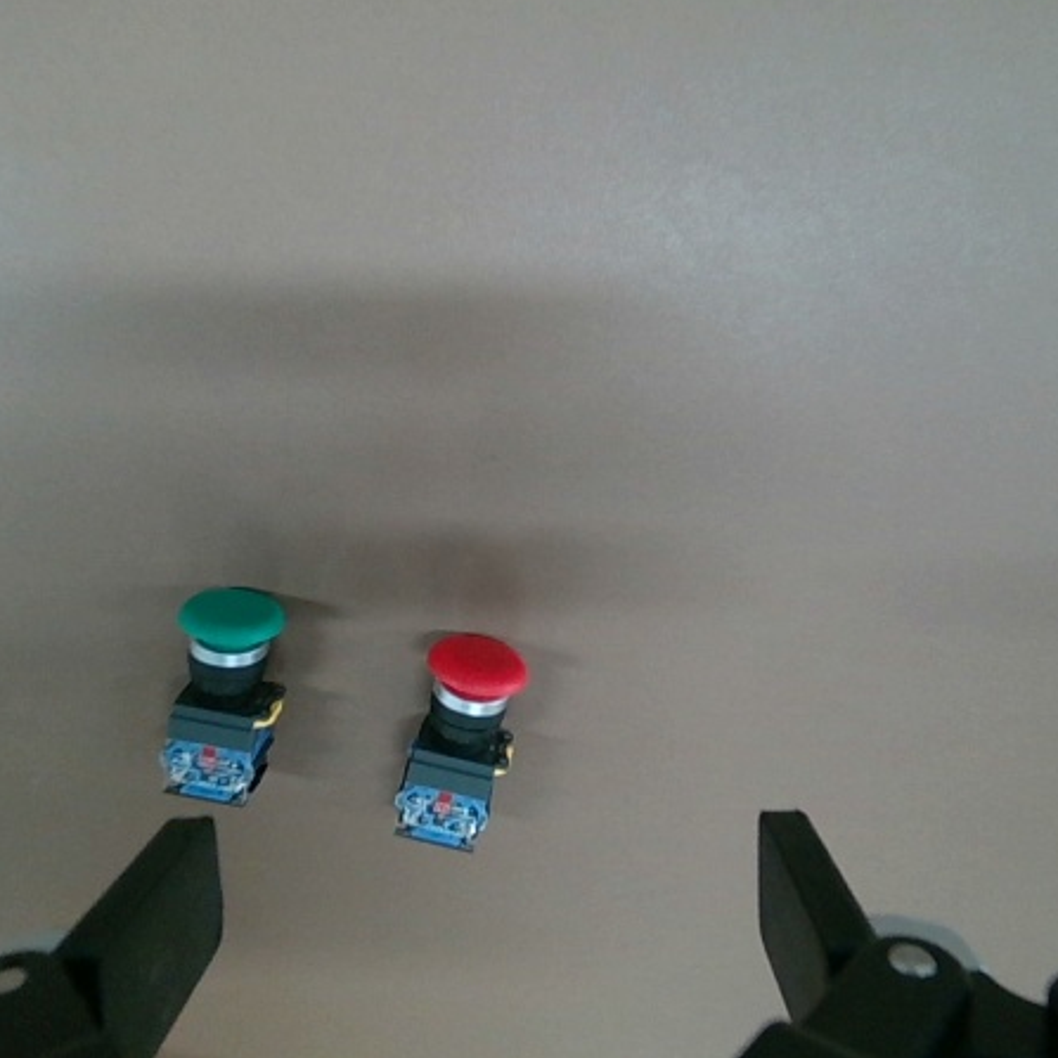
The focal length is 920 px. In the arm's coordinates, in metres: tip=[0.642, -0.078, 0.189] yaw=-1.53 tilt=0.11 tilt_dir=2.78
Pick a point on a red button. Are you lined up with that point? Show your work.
Red button: pixel (479, 668)
Going straight down, the gripper lands at: (537, 541)
Offset right in the image: about -0.022 m
Offset up in the image: about -0.044 m
Image right, in the arm's axes = (cos(yaw), sin(yaw)) = (cos(-1.53), sin(-1.53)) = (0.041, -0.999)
Image up, in the arm's axes = (-sin(yaw), cos(yaw)) = (0.999, 0.041)
Move = offset right * image right + offset up * image up = -0.022 * (0.041, -0.999) + (-0.044) * (0.999, 0.041) = (-0.045, 0.020) m
Goal = tip + move = (0.642, -0.078) + (-0.045, 0.020) = (0.597, -0.058) m
Distance to move = sqrt((-0.045)^2 + 0.020^2) = 0.049 m
Lined up (within 0.02 m)? 0.049 >= 0.02, so no
